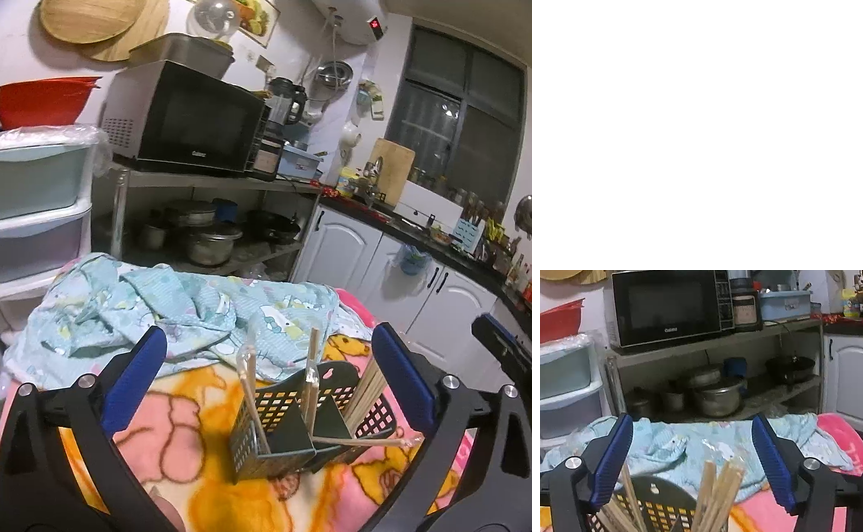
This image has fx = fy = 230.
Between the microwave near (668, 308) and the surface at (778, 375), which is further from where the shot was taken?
the surface at (778, 375)

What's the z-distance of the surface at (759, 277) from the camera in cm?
roughly 108.1 centimeters

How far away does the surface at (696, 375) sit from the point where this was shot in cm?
roughly 101.8 centimeters

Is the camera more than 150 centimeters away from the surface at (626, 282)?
no

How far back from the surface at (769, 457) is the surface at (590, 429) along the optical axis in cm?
roughly 56.0 centimeters

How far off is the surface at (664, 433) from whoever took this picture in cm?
roughly 53.4 centimeters

